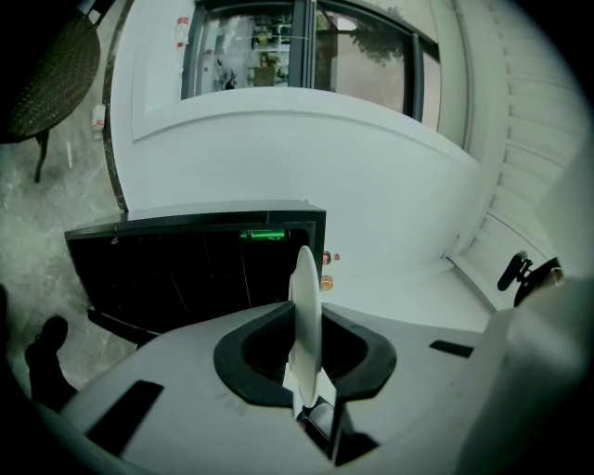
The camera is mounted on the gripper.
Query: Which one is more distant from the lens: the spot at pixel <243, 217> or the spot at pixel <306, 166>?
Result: the spot at pixel <306, 166>
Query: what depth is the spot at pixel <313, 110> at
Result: 40 centimetres
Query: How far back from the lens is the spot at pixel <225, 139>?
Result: 42 centimetres
